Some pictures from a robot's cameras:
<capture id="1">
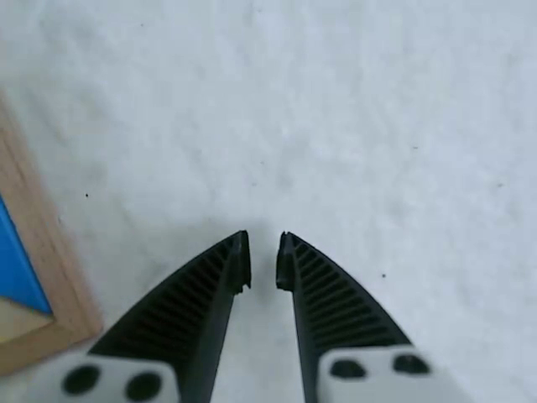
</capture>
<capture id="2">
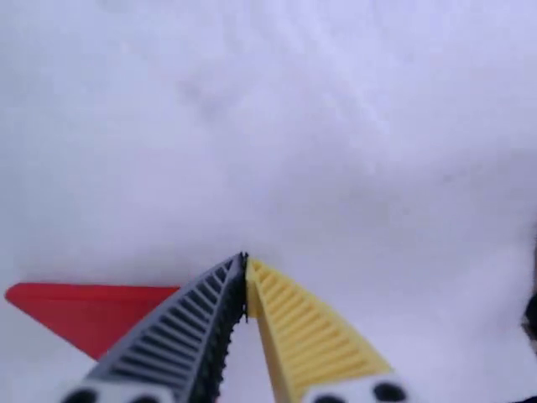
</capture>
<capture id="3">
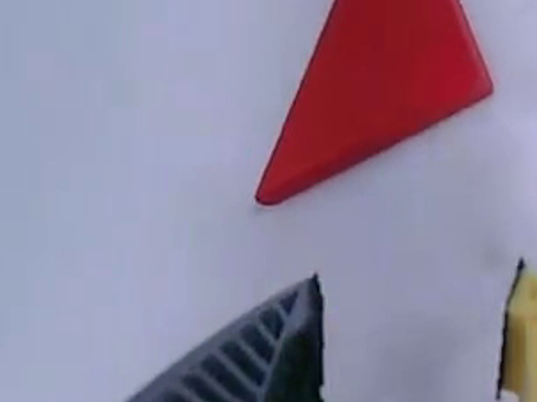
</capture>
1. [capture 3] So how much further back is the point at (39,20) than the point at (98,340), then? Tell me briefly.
About 1.7 inches further away.
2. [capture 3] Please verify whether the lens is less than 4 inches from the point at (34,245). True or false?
false
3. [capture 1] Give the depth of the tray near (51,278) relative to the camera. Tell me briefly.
Close to 5.4 inches.
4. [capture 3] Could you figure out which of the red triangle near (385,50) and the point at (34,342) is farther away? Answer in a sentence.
The farther one is the point at (34,342).
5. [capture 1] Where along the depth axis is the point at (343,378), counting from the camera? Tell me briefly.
Close to 3.0 inches.
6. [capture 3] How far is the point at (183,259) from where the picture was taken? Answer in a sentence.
That's 9.2 inches.
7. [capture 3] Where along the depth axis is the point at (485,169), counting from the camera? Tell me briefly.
7.2 inches, roughly.
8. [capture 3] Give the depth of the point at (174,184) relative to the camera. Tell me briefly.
Roughly 9.5 inches.
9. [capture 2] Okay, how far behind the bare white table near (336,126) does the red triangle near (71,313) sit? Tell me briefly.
Around 0.8 inches, I think.
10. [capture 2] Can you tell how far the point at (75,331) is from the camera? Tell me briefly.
About 5.6 inches from the camera.
